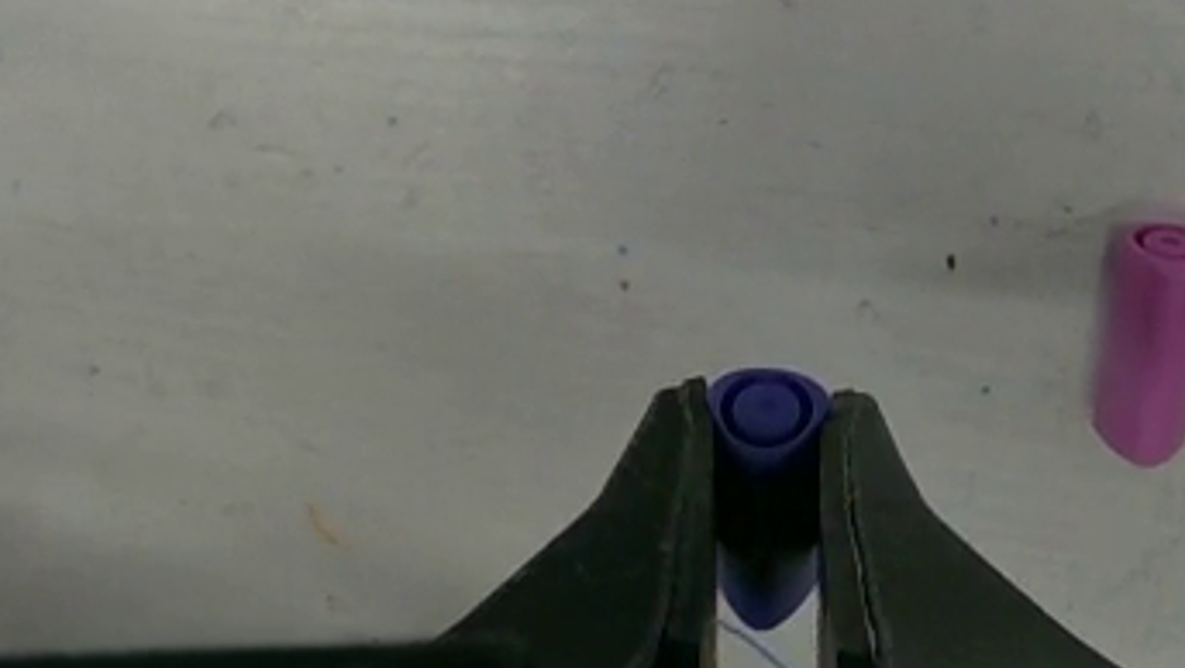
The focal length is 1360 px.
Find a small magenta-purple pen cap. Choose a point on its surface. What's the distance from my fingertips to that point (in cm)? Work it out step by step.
Where the fingertips would meet: pixel (769, 363), depth ≈ 14.9 cm
Small magenta-purple pen cap: pixel (1155, 280), depth ≈ 16.9 cm
Forward = object depth - fingertip depth = 16.9 - 14.9 = 2.0 cm
Right of the fingertips ≈ 4.8 cm
Down from the fingertips ≈ -0.8 cm
Distance = √(forward² + right² + down²) = √(2.0² + 4.8² + (-0.8)²) = 5.3 cm
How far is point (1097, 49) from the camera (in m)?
0.165
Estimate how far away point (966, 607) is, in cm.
8.9
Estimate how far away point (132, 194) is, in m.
0.198
